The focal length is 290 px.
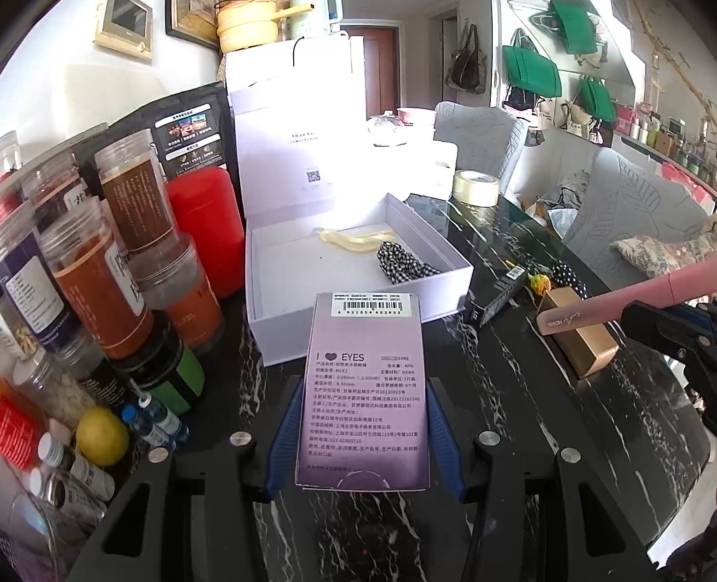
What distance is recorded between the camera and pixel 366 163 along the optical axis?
43.4 cm

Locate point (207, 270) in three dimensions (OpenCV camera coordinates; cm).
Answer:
(-17.5, -2.6, 30.1)

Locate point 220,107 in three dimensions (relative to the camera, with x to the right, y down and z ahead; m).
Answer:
(-0.203, -0.276, 0.327)

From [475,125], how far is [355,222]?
0.613 m

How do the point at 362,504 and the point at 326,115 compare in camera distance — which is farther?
the point at 326,115

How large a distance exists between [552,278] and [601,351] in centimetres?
17.1

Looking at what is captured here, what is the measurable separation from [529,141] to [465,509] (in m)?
2.350

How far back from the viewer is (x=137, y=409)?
0.155 m

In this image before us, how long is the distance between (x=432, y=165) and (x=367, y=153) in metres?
0.161

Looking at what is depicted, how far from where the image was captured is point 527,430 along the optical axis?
19.4 cm

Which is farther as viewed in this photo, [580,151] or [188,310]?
[580,151]

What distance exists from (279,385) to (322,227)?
265mm

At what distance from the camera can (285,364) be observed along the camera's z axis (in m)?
0.263

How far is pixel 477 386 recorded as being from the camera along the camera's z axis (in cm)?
23.4

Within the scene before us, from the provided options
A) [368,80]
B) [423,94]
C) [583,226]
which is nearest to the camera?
[583,226]

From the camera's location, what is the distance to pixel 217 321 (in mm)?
284

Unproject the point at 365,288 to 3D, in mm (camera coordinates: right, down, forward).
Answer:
(8, -3, 341)

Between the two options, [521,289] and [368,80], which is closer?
[521,289]

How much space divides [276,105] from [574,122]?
8.146 feet

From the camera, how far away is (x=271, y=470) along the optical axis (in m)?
0.066

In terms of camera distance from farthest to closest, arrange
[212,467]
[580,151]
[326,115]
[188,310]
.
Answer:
[580,151] → [326,115] → [188,310] → [212,467]

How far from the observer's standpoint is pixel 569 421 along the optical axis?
0.628 feet

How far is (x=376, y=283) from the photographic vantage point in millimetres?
347
